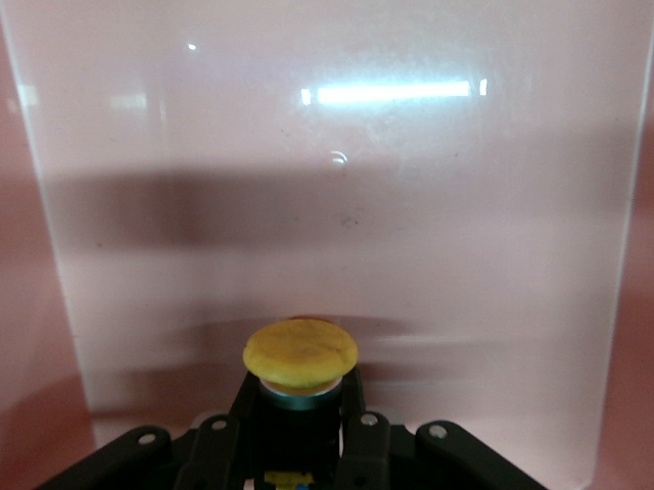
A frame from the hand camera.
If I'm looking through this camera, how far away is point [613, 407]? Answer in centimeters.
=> 15.4
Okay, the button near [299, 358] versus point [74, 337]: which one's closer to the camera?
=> button near [299, 358]
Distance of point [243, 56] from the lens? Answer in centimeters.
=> 13.2
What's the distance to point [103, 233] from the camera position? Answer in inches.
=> 5.9
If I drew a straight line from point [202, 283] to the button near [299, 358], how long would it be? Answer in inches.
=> 2.0
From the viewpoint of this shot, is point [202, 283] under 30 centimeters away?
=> Yes.
